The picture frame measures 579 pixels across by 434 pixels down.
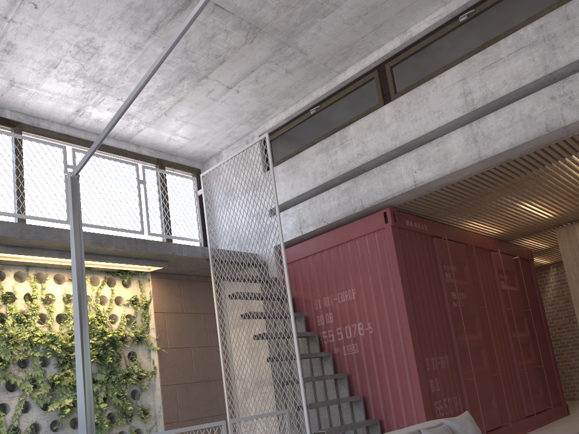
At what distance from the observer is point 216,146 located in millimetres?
8454

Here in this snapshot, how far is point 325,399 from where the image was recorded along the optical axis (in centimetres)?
637

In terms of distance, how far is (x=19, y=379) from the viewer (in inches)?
224

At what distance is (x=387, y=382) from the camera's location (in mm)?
5952

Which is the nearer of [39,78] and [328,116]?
[39,78]

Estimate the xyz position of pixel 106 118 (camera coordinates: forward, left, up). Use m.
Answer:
(7.29, 2.48, 1.30)

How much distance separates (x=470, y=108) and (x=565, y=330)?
837cm

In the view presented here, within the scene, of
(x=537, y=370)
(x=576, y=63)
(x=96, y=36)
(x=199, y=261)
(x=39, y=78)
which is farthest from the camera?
(x=537, y=370)

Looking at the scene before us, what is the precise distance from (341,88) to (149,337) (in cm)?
420

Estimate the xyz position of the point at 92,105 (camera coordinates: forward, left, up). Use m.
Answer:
(6.97, 2.54, 1.41)

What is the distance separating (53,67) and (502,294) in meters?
6.98

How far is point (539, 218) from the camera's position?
803 cm

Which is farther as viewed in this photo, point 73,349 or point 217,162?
point 217,162

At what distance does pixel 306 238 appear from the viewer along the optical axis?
7317mm

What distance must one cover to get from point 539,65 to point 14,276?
20.4 feet

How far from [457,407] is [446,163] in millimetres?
2967

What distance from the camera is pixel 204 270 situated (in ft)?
24.7

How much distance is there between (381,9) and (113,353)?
17.0 ft

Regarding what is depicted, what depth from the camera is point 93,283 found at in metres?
6.95

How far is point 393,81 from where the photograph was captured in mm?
6565

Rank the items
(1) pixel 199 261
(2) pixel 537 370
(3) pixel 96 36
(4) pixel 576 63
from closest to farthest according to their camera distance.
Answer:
(4) pixel 576 63
(3) pixel 96 36
(1) pixel 199 261
(2) pixel 537 370

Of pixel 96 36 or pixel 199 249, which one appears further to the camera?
pixel 199 249

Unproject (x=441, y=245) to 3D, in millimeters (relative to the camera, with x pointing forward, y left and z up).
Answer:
(7039, -2059, -387)
